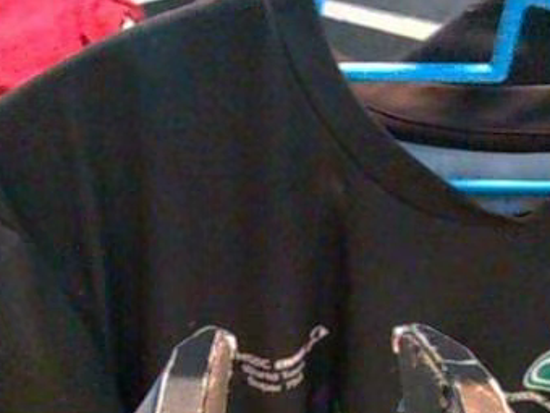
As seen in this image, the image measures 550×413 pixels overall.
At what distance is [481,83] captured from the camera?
27.8 cm

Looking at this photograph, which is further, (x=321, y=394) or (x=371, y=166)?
(x=321, y=394)

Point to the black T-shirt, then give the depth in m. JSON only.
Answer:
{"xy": [227, 253], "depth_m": 0.278}

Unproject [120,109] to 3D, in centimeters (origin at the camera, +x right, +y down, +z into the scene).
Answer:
(-5.7, -3.6, 24.7)

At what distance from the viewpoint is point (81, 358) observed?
10.99 inches

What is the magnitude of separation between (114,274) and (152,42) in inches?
3.85

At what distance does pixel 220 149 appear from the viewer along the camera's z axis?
257 mm

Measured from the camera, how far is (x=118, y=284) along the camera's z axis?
0.280 m

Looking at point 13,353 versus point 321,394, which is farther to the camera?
point 321,394

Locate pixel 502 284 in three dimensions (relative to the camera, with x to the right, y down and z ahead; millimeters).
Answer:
(106, 37, 306)

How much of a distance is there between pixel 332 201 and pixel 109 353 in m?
0.122

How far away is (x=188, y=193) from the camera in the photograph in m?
0.264

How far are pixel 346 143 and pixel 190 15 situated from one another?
7.5 cm

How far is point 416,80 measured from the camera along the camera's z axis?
0.274 m

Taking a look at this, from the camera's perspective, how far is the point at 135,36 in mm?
239

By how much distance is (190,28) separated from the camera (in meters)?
0.239

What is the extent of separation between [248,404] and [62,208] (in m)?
0.143

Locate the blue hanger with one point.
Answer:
(511, 17)
